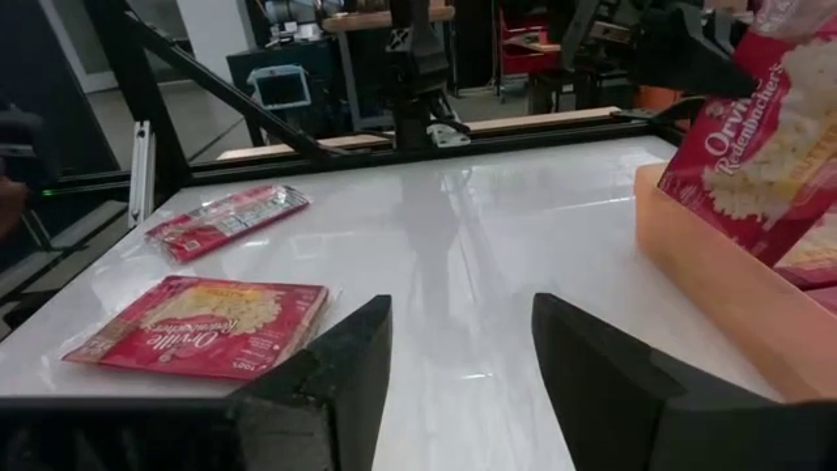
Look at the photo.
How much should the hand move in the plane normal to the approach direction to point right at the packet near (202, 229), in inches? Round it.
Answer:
10 inches to the left, then 4 inches down
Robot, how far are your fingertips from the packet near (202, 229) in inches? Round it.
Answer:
approx. 17 inches
